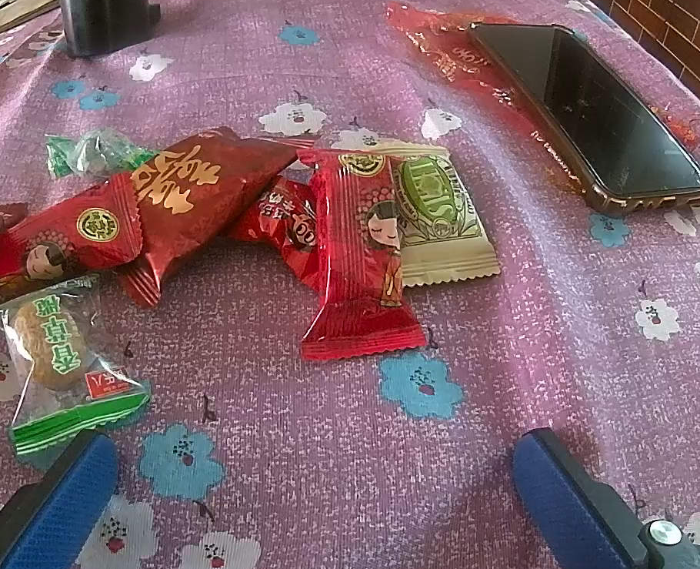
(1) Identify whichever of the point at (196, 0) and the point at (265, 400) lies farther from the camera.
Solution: It would be the point at (196, 0).
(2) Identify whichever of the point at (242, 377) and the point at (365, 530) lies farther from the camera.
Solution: It would be the point at (242, 377).
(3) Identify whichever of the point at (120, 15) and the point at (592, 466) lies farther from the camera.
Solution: It would be the point at (120, 15).
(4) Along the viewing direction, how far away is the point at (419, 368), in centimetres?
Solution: It's about 12.8 cm away.
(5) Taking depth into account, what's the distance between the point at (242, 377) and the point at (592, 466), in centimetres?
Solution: approx 9.8 cm
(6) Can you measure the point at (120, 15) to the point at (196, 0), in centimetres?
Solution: Approximately 6.8 cm.
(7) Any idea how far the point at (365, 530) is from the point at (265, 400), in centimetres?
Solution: Best guess: 4.3 cm.
